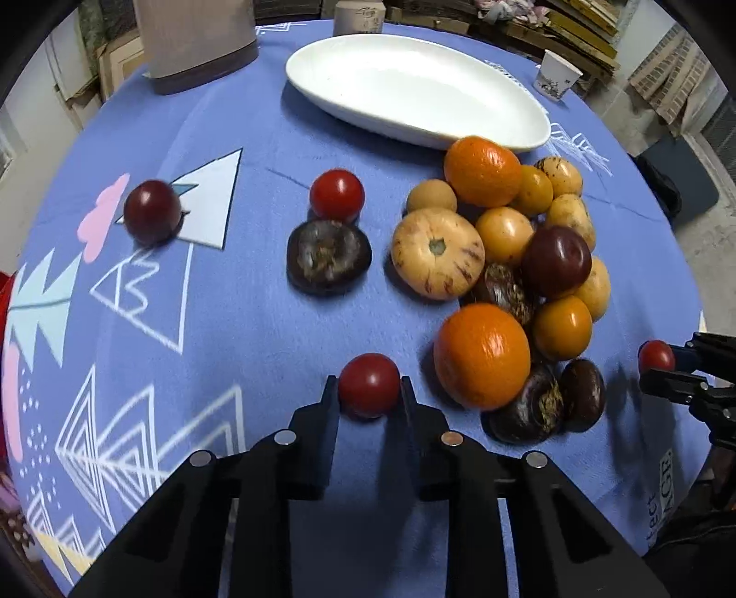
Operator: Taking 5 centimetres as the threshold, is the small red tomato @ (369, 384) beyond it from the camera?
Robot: Yes
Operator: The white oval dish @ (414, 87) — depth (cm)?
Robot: Roughly 22.2 centimetres.
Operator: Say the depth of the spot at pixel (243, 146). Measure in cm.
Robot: It's roughly 17.3 centimetres from the lens.
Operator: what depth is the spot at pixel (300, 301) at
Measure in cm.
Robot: I'd estimate 14.0 centimetres.
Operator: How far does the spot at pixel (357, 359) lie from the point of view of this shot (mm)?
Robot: Roughly 120 millimetres from the viewpoint.
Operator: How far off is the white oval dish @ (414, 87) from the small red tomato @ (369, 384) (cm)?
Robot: Roughly 28.8 centimetres.
